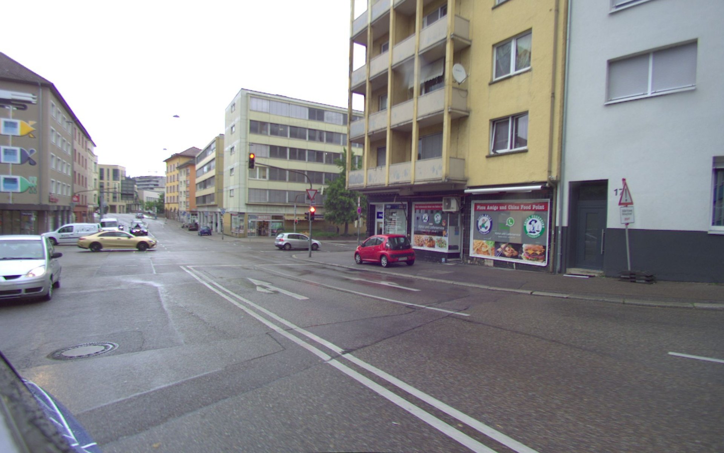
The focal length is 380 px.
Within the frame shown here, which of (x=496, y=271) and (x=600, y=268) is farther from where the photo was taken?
(x=496, y=271)

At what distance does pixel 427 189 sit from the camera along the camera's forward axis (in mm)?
18588

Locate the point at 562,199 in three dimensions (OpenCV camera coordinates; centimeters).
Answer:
(719, -88, 1316)

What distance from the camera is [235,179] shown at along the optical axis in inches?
2049

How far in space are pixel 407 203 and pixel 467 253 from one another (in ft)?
15.9

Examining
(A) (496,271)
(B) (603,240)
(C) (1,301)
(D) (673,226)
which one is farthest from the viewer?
(A) (496,271)

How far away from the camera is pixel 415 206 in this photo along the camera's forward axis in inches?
787

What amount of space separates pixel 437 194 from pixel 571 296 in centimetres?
949

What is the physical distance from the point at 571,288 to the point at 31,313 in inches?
502

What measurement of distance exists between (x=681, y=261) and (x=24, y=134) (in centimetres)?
5240

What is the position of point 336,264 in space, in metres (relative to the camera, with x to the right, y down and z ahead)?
(-1.05, 2.02, 20.07)

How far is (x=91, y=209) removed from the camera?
242 ft

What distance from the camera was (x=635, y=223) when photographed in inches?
448

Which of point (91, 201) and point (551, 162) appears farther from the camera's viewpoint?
point (91, 201)

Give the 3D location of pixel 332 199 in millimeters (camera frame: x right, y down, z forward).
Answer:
(-3281, -3341, 50794)

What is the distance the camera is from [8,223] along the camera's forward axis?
41127 millimetres

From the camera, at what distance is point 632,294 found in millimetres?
9272

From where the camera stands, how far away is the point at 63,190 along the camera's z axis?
46.7 m

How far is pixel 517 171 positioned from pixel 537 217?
5.99 feet

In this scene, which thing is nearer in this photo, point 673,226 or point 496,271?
point 673,226

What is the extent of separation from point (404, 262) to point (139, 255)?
1743 centimetres

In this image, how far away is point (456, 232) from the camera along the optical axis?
59.7 ft

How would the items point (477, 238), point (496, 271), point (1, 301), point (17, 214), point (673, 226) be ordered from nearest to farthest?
point (1, 301) < point (673, 226) < point (496, 271) < point (477, 238) < point (17, 214)
